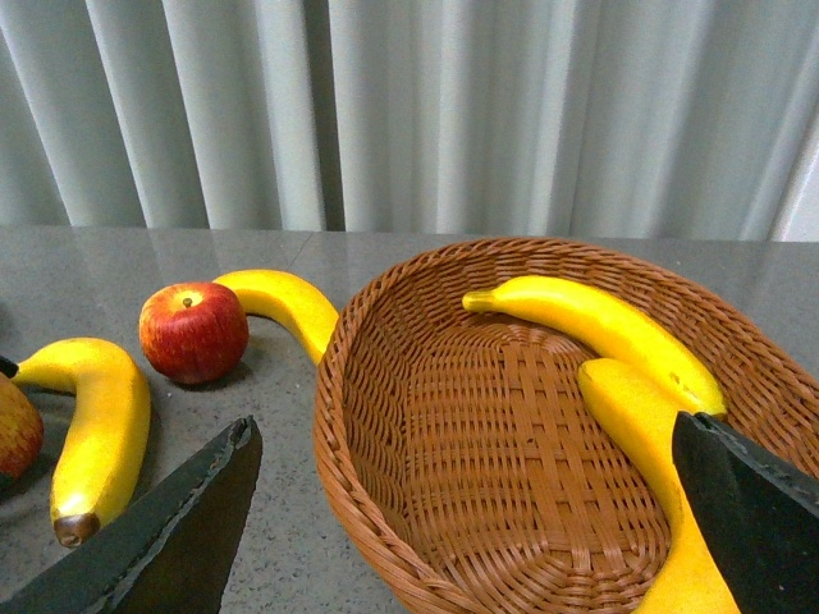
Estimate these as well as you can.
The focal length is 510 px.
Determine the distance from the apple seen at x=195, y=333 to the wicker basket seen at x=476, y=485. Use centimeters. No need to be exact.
21 cm
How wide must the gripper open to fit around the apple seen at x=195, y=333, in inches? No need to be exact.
3 in
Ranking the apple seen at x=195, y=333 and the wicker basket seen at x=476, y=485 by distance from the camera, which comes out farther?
The apple
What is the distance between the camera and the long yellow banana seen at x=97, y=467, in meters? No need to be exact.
0.25 m
